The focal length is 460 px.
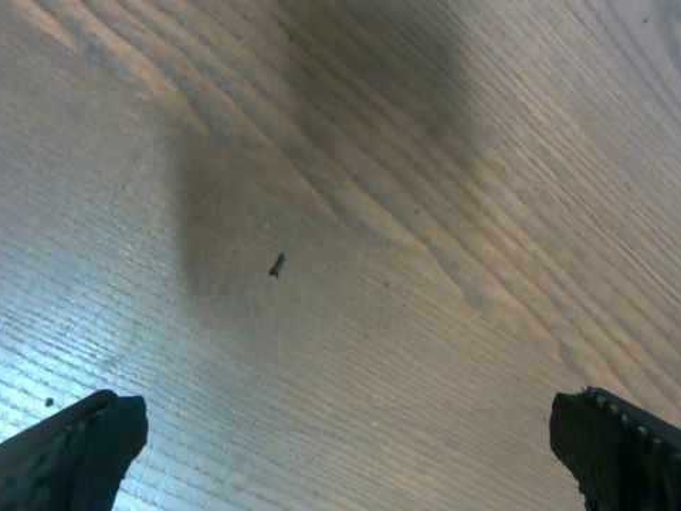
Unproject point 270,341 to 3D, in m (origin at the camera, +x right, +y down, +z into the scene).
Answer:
(-0.034, 0.042, 0.224)

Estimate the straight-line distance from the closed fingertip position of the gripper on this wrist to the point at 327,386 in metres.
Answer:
0.144

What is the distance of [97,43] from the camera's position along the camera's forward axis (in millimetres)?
195

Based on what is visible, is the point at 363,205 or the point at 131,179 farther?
the point at 363,205

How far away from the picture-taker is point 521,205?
0.271m

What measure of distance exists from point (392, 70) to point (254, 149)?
0.085 meters

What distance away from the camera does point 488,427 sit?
0.883 ft

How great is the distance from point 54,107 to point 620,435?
221 mm

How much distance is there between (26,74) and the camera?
0.614ft

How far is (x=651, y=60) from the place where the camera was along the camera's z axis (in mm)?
303

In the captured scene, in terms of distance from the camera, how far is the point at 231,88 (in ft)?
0.702

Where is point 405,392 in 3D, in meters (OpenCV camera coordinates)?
(0.035, 0.074, 0.250)

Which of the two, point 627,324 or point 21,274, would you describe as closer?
point 21,274

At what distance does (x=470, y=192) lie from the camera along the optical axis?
259mm

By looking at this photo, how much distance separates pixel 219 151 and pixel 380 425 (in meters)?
0.162

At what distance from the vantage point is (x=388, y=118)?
0.790 ft

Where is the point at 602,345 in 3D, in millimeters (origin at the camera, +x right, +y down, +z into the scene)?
(172, 59, 298)

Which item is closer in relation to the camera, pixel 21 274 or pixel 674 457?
pixel 674 457

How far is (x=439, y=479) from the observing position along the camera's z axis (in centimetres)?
25.9

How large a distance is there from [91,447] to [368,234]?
17.4 centimetres

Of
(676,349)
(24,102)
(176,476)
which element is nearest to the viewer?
(24,102)

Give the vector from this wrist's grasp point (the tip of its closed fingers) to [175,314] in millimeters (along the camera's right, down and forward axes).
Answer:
(-75, -7, 114)

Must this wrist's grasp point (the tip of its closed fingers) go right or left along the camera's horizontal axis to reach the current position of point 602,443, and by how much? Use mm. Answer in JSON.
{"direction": "right", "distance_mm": 46}

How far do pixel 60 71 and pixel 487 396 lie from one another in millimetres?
268

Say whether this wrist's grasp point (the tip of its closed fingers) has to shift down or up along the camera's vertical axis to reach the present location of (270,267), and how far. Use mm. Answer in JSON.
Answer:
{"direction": "up", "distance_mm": 28}

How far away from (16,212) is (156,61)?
86 millimetres

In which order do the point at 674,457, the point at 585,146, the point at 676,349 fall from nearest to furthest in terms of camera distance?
the point at 674,457
the point at 585,146
the point at 676,349
